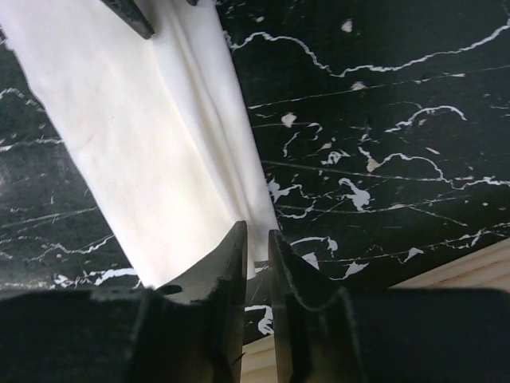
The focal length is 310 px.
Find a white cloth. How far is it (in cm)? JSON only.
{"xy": [149, 117], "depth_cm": 14.7}
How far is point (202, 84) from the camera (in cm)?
14.3
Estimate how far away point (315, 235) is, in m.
0.170
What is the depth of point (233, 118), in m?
0.148
